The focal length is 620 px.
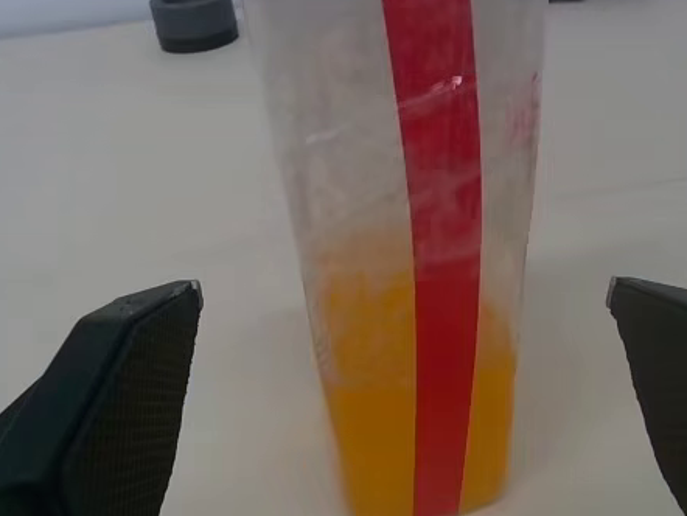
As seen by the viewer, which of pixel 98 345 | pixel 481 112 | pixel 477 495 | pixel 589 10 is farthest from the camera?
pixel 589 10

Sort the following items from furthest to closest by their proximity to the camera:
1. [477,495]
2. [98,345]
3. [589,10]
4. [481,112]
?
[589,10] > [477,495] > [481,112] > [98,345]

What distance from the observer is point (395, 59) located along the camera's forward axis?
0.309 feet

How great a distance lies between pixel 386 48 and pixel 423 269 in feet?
0.133

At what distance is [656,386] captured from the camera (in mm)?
90

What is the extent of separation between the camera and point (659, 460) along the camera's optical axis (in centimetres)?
9.0

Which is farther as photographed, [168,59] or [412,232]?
[168,59]

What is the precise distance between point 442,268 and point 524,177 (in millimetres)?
23

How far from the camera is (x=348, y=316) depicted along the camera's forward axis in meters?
0.119

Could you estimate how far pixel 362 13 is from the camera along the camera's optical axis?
0.298 ft

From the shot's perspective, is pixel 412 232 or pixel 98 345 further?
pixel 412 232

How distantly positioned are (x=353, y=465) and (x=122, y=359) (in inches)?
3.33

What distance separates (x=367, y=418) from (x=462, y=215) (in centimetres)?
5.1

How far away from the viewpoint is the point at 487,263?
11.4cm

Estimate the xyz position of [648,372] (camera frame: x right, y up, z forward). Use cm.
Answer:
(4.6, -1.7, 9.2)

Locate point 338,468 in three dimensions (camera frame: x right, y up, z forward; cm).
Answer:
(-0.1, -5.8, 17.0)

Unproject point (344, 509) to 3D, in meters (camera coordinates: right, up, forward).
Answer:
(0.000, -0.066, 0.161)

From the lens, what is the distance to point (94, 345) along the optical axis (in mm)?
73

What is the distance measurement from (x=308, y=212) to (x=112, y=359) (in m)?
0.048

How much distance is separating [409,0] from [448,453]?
98 millimetres

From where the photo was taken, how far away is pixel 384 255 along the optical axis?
0.112 m

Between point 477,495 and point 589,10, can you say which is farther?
point 589,10

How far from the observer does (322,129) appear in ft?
0.329
